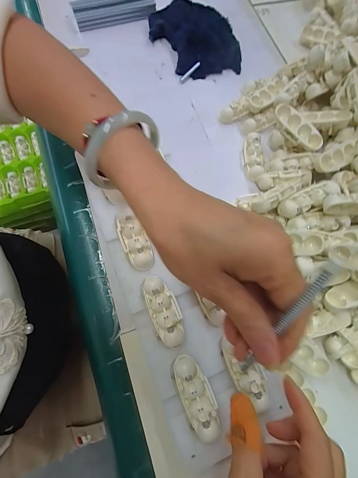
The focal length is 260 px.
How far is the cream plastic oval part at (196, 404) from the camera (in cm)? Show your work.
Opposite edges: (180, 354), (214, 441)
True size ≈ 7.5 cm
Apparent size = √((214 − 180)² + (441 − 354)²) = 93 px
Distance from the camera = focal length × true size / apparent size = 260 × 7.5 / 93 = 21.0 cm
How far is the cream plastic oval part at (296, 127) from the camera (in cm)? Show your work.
Opposite edges: (275, 108), (320, 149)
True size ≈ 6.9 cm
Apparent size = √((320 − 275)² + (149 − 108)²) = 61 px
Distance from the camera = focal length × true size / apparent size = 260 × 6.9 / 61 = 29.4 cm
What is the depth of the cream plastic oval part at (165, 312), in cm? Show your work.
Opposite edges: (151, 276), (177, 346)
True size ≈ 6.6 cm
Apparent size = √((177 − 151)² + (346 − 276)²) = 75 px
Distance from the camera = focal length × true size / apparent size = 260 × 6.6 / 75 = 22.9 cm
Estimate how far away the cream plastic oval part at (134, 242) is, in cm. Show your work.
Opposite edges: (124, 213), (146, 270)
True size ≈ 5.8 cm
Apparent size = √((146 − 124)² + (270 − 213)²) = 61 px
Distance from the camera = focal length × true size / apparent size = 260 × 5.8 / 61 = 24.7 cm
